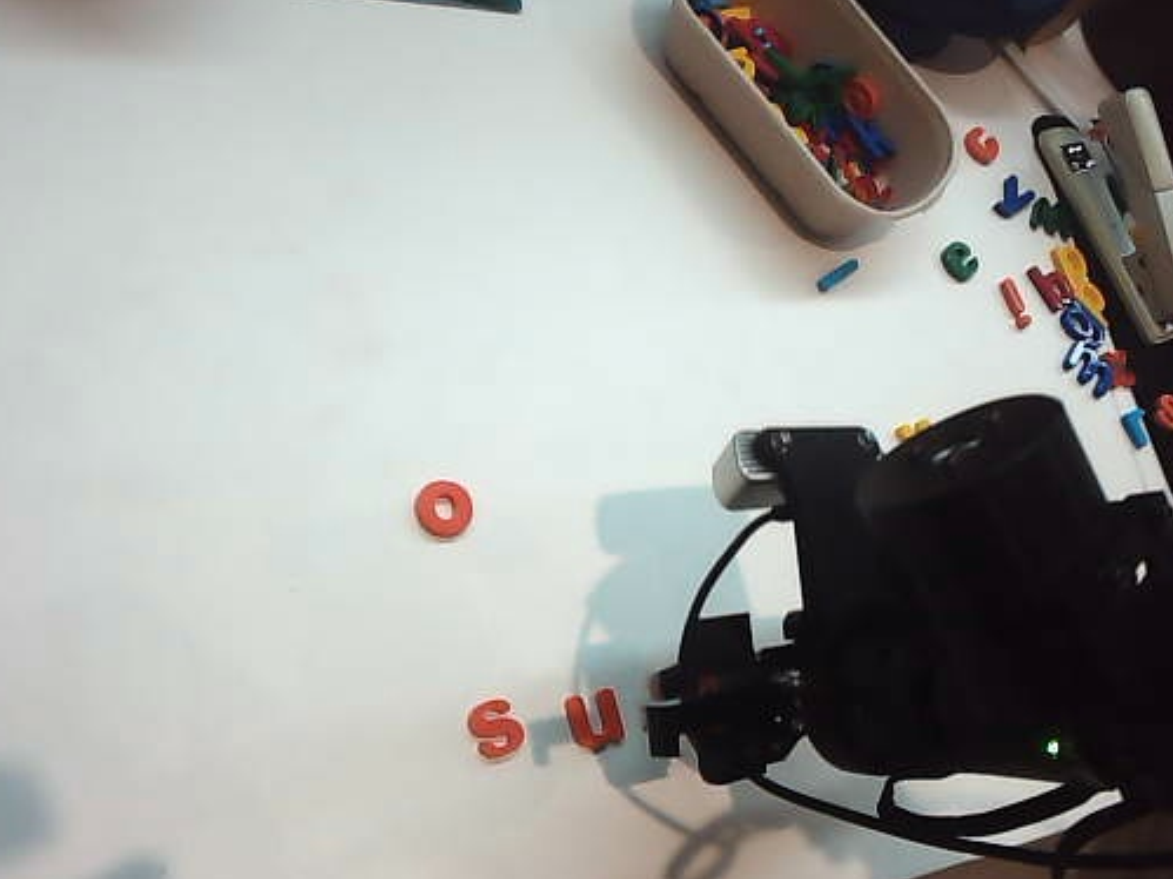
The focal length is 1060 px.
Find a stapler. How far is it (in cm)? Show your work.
Location: (1120, 189)
Edge pixels: (1100, 141), (1164, 340)
Apparent span = √((1164 - 1100)² + (340 - 141)²) = 209 px
Actual span ≈ 13.9 cm
Depth = focal length · actual span / apparent span = 1060 · 13.9 / 209 = 70.5 cm
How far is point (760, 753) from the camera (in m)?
0.380
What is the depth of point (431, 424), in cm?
47.4
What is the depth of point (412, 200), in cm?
50.5
